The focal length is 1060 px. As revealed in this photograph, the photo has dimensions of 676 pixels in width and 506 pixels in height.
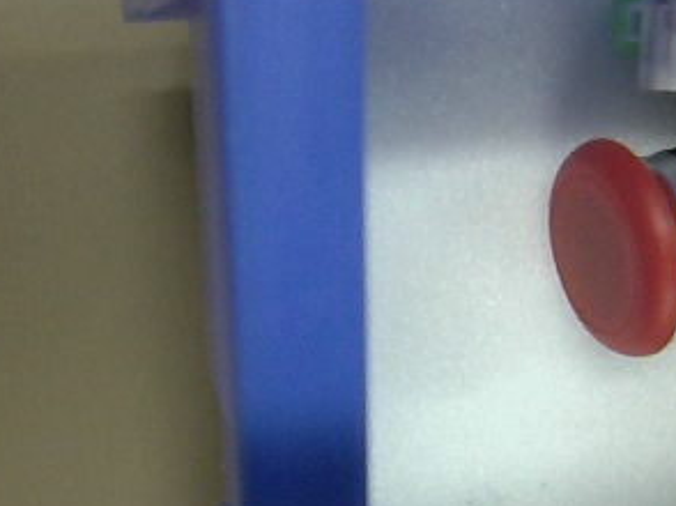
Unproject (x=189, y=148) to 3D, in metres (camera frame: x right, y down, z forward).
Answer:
(-0.038, -0.027, 0.273)

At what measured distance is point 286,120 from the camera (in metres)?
0.089

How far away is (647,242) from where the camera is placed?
230 millimetres

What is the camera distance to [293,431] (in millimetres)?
96

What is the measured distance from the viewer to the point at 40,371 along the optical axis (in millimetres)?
275

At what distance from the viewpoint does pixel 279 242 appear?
0.092 m

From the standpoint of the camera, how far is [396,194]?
10.27 inches

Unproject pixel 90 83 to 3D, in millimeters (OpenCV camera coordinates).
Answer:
(-62, -43, 267)

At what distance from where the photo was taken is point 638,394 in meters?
0.282

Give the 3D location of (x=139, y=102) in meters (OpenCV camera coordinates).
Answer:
(-0.050, -0.038, 0.270)

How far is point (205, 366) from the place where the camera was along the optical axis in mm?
283

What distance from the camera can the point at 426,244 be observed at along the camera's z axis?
0.265 metres
